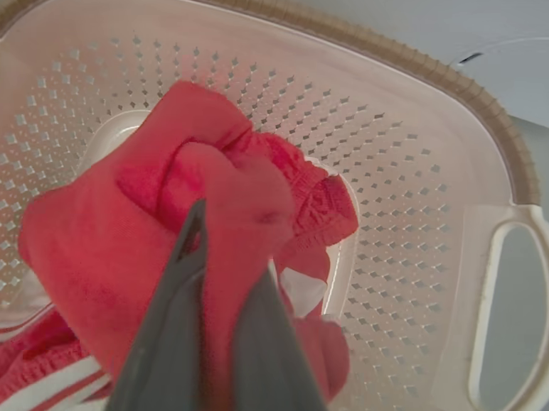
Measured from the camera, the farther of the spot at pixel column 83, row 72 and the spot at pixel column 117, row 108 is the spot at pixel column 117, row 108.
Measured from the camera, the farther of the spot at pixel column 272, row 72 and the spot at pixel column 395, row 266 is the spot at pixel column 395, row 266.
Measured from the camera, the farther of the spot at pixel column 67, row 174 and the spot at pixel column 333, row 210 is the spot at pixel column 333, row 210.
